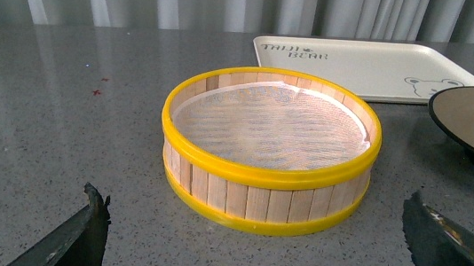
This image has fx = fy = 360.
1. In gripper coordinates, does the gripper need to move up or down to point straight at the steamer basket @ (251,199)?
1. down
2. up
1.
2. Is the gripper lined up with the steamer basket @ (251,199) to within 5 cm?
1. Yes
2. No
2.
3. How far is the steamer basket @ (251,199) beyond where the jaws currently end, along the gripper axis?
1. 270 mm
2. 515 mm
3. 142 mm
3.
